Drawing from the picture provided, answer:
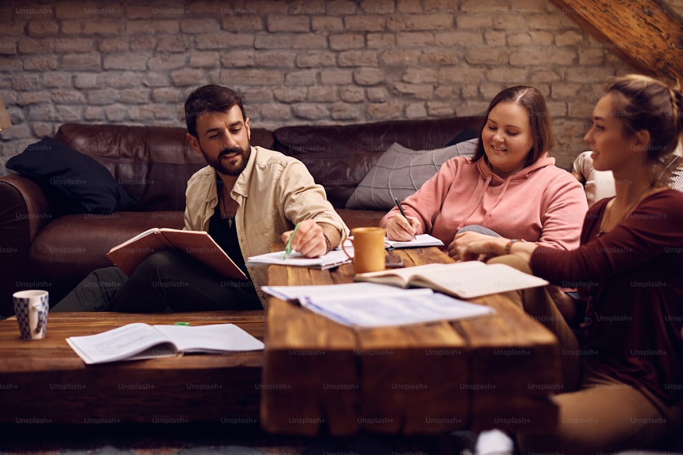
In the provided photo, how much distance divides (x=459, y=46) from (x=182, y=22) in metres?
1.87

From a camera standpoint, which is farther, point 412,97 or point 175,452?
point 412,97

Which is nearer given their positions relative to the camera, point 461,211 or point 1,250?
point 461,211

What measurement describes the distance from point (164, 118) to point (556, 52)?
2685 mm

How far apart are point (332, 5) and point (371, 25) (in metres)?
0.29

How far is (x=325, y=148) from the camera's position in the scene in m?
3.91

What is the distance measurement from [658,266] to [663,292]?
57 millimetres

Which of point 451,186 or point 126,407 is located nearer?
point 126,407

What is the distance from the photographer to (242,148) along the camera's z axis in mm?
2227

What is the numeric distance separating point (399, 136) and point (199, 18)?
161 cm

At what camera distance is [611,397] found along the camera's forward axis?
1272 mm

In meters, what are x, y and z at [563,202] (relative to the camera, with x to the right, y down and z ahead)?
(0.71, -0.08, 2.03)

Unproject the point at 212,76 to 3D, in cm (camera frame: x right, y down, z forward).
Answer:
(-87, -102, 431)

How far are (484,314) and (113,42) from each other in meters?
3.90

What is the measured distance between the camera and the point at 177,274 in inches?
79.1

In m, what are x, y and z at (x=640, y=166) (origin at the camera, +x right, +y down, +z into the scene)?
(0.67, -0.14, 1.41)

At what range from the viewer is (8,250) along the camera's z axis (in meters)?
3.15

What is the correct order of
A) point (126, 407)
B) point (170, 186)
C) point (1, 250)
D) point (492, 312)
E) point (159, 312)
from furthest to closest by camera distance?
1. point (170, 186)
2. point (1, 250)
3. point (159, 312)
4. point (126, 407)
5. point (492, 312)

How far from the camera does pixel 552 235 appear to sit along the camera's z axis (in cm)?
195

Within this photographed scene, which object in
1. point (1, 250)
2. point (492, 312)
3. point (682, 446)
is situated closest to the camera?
point (492, 312)

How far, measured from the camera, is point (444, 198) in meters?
2.33

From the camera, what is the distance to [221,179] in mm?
2361

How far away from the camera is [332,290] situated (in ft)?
4.25
